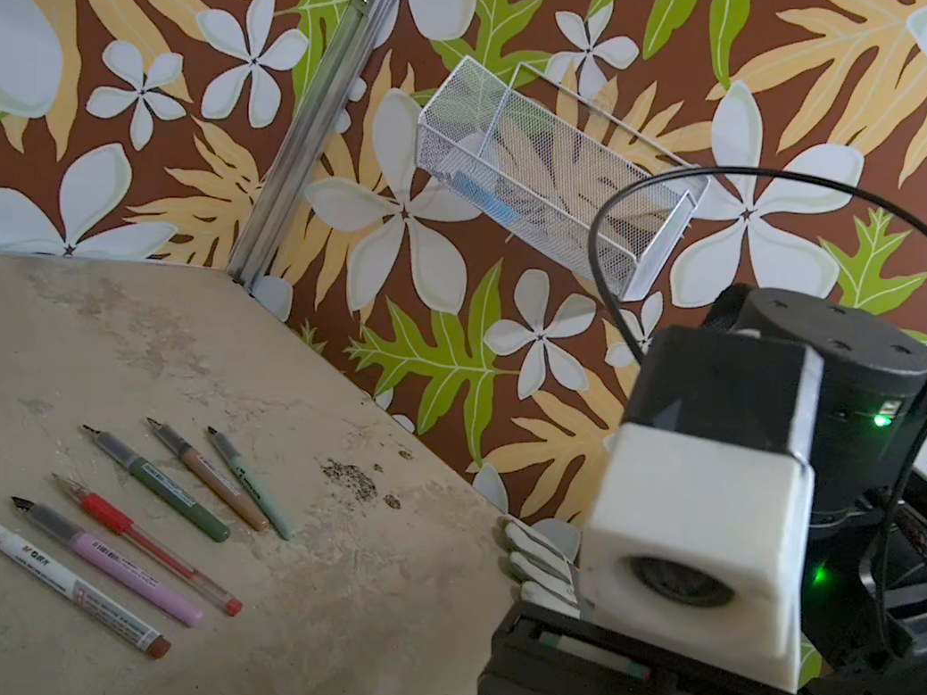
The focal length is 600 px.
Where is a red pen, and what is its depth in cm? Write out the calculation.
Location: (100, 509)
Edge pixels: (54, 475), (239, 611)
Size in pixels = sqrt((239 - 54)**2 + (611 - 475)**2) = 230 px
Real size ~ 13.9 cm
Distance from the camera = focal length * real size / size in pixels = 600 * 13.9 / 230 = 36.3 cm
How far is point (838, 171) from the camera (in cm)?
62.2
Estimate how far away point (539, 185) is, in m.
0.707
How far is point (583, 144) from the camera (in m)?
0.684
